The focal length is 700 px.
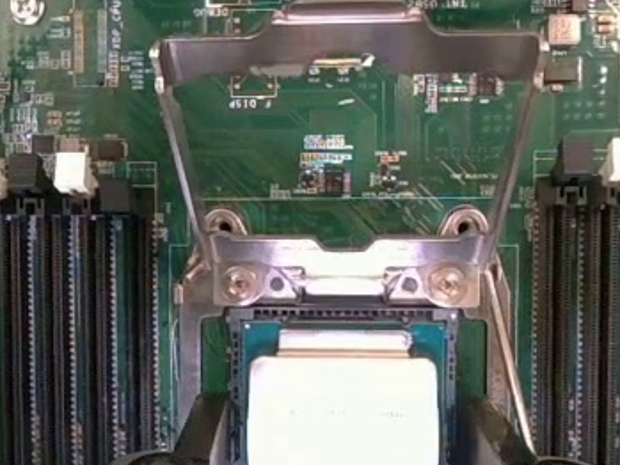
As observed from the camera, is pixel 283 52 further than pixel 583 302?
No

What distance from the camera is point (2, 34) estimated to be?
165mm

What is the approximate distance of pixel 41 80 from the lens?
165mm

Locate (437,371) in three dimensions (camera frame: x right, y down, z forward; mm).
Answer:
(28, 31, 157)

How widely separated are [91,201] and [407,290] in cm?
7.3

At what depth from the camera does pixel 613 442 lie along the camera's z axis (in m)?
0.16

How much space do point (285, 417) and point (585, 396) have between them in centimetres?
6.8

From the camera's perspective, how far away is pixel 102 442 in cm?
16.5

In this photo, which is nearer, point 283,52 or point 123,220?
point 283,52

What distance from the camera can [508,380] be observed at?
0.16 m

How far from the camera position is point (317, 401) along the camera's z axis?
15.6 cm

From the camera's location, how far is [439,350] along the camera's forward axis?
0.16m

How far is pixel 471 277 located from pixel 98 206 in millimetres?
84

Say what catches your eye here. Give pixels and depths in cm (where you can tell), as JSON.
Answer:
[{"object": "hinged metal load plate", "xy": [352, 39]}, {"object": "cpu", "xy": [343, 448], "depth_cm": 15.6}, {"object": "motherboard", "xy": [306, 153], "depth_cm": 16.3}]

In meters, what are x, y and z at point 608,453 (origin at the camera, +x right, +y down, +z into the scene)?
(0.067, 0.050, 0.159)

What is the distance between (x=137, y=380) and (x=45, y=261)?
0.117 ft

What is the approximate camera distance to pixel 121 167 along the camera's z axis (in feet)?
0.54
